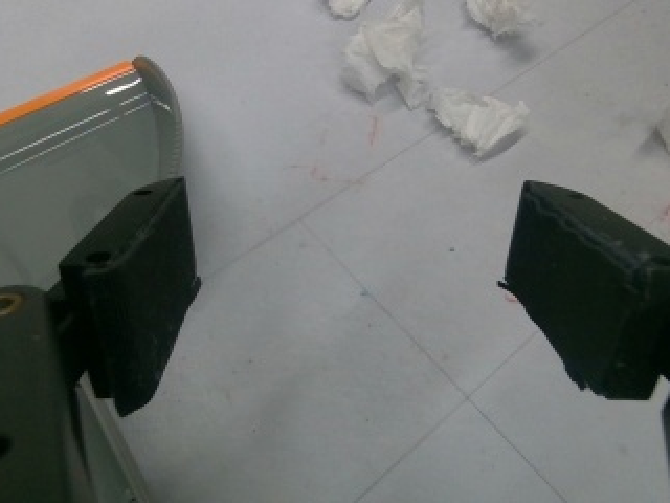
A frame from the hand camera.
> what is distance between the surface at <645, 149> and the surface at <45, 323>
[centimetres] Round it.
24 centimetres.
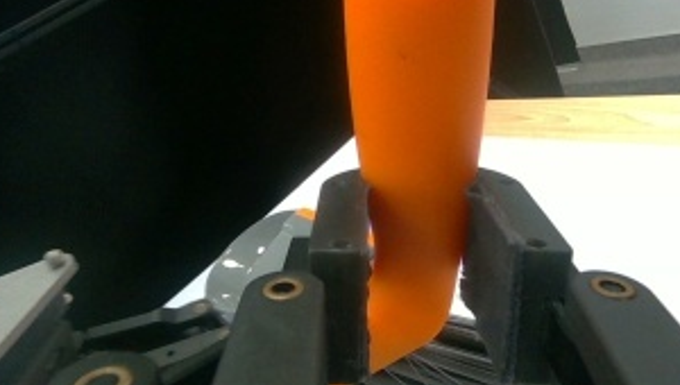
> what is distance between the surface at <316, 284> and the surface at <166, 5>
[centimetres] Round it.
84 centimetres.
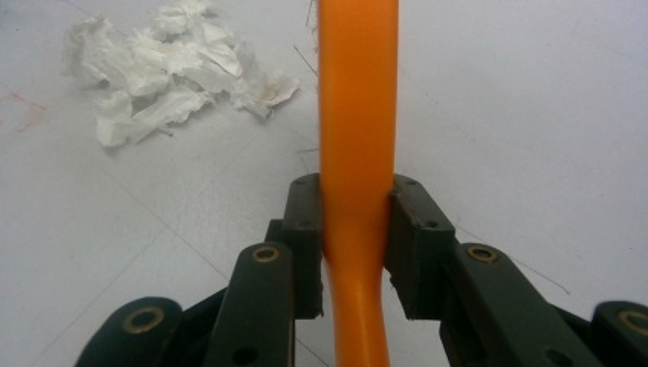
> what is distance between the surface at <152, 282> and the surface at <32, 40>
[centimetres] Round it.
27 centimetres.
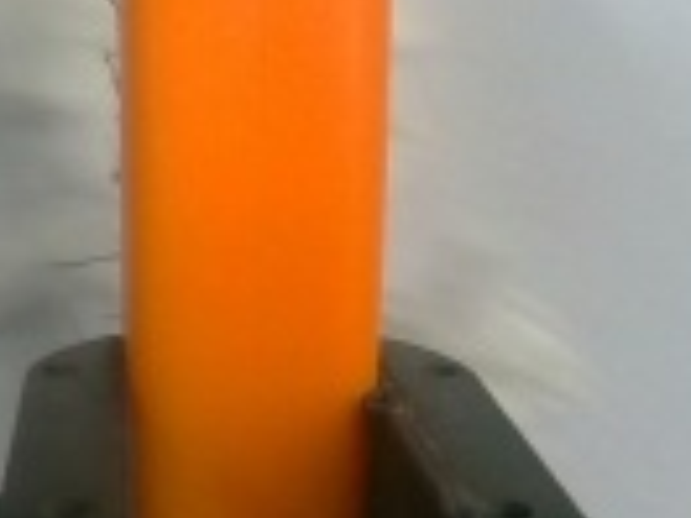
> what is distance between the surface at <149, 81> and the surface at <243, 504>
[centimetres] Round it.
3 centimetres.
